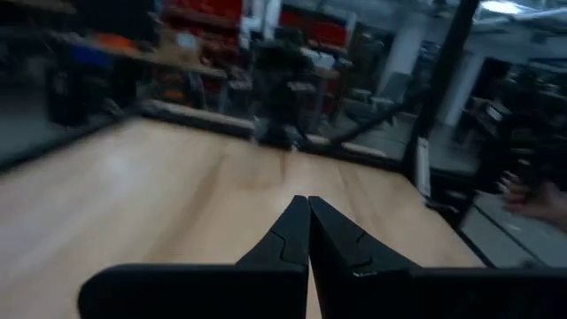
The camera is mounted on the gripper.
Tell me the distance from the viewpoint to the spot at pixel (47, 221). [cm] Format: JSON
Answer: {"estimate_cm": 34.5}
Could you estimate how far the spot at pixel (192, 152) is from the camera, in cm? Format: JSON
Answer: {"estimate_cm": 63.5}
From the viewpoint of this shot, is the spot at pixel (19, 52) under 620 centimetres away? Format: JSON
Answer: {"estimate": true}
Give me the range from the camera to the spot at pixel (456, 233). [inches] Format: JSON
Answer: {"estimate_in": 21.4}
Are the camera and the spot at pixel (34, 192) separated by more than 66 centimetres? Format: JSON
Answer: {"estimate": false}
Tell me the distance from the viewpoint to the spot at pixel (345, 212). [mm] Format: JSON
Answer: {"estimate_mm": 527}
